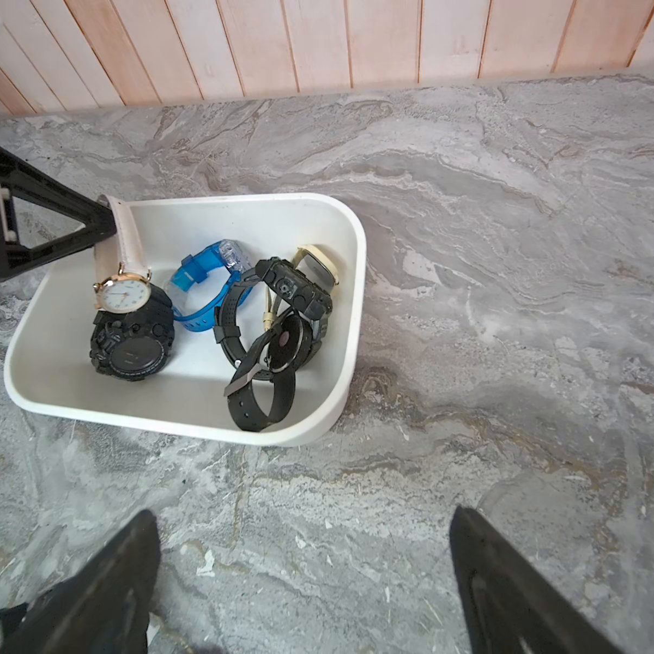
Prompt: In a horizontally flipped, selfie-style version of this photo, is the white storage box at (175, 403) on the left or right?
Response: right

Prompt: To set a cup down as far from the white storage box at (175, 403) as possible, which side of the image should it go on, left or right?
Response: right

